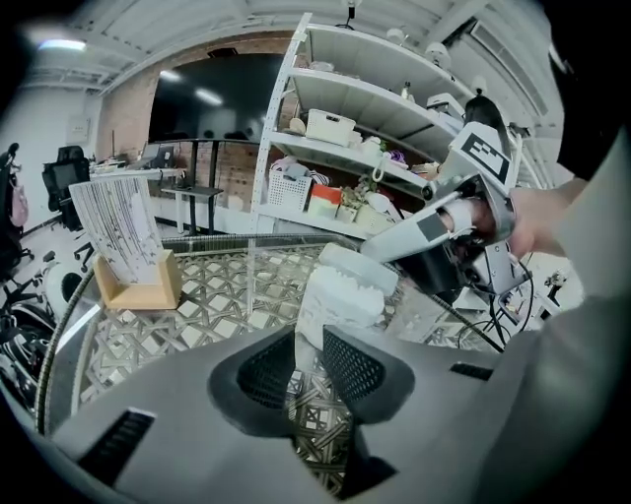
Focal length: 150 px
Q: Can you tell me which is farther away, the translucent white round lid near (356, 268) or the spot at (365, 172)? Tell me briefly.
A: Probably the spot at (365, 172).
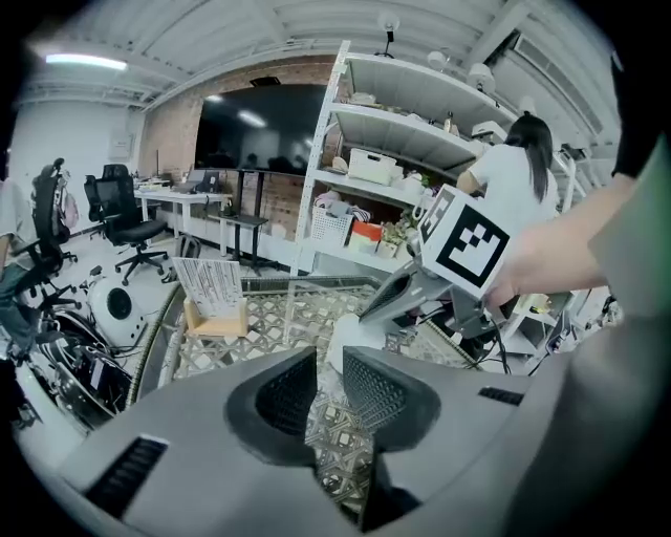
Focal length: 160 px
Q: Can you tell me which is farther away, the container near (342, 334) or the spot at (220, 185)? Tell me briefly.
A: Probably the spot at (220, 185).
